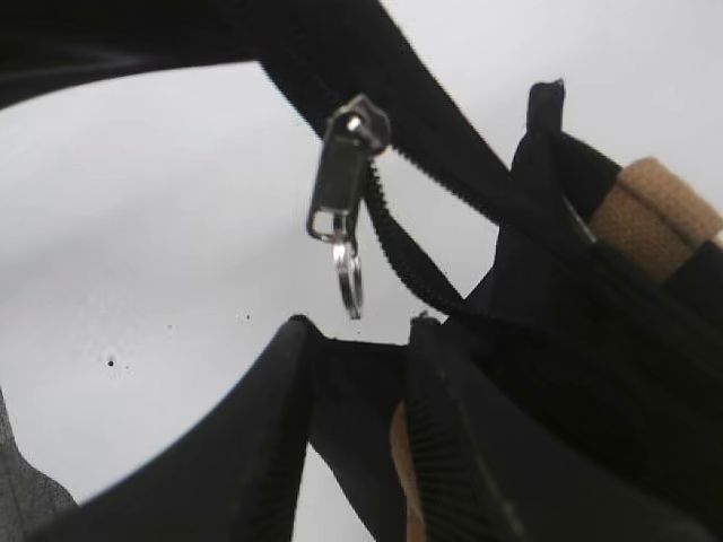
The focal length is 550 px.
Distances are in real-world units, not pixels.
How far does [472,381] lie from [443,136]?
45 millimetres

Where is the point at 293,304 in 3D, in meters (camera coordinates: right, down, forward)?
(-0.044, 0.033, 0.340)

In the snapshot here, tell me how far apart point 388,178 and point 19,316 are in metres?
0.264

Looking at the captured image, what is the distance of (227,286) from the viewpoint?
0.355m

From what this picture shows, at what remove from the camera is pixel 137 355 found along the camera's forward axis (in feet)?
1.136

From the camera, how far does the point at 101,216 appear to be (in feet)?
1.309

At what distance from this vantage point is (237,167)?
1.292 feet

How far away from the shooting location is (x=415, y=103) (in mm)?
99

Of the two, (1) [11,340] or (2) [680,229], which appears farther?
(1) [11,340]

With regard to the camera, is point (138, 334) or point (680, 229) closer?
point (680, 229)

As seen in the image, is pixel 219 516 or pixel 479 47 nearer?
pixel 219 516

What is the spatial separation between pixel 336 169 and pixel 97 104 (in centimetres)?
42.2

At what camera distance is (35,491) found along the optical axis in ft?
1.042

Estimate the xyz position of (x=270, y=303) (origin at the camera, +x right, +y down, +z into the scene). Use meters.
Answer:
(-0.058, 0.033, 0.344)

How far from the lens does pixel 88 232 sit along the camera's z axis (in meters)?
0.395

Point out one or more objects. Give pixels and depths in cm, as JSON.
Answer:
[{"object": "zipper", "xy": [339, 175], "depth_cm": 9.7}]

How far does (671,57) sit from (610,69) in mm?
39

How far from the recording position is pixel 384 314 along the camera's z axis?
12.86 inches
